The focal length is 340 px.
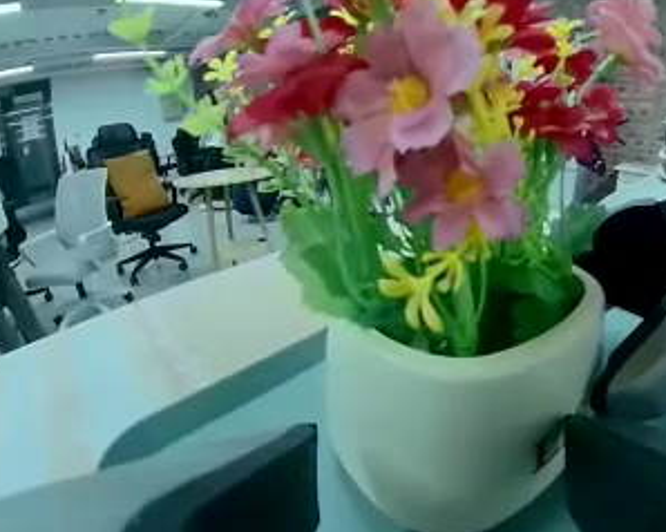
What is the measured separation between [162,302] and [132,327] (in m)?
0.044

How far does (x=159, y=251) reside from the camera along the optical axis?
109.19 inches

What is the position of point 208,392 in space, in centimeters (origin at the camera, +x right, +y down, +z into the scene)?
(-7.3, 7.1, 19.4)

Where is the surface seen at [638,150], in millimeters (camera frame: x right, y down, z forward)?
(2336, -955, 1877)

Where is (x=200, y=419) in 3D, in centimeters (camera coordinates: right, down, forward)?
(-7.7, 8.4, 18.6)

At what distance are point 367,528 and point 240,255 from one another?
2.128 metres

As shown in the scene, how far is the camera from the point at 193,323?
29.7 centimetres

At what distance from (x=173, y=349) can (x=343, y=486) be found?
0.179m

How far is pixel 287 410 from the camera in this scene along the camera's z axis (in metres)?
0.189

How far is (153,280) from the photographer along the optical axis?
8.423 feet

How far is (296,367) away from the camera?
22.2 cm

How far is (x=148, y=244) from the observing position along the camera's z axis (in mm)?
2871

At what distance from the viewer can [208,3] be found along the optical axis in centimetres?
354.9

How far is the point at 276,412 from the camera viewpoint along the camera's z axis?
7.42 inches

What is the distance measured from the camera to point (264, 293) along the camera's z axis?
0.334m
